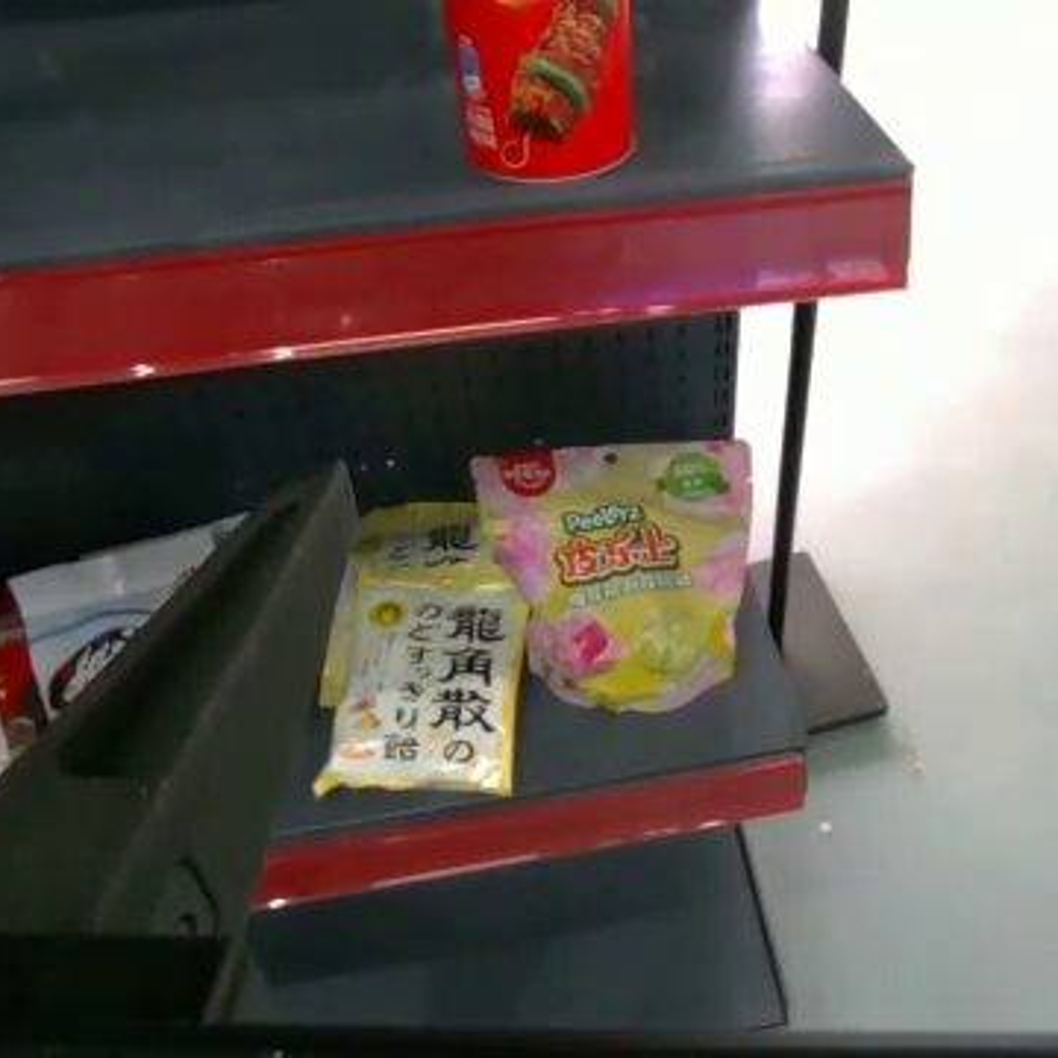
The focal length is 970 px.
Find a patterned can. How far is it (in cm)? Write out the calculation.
Location: (542, 48)
Endpoints: (459, 91), (630, 91)
Apparent size = 630 - 459 = 171 px
Actual size ≈ 6.2 cm
Distance from the camera = focal length · actual size / apparent size = 970 · 6.2 / 171 = 35.2 cm
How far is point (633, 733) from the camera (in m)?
0.697
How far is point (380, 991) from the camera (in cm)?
100.0
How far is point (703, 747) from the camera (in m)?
0.691
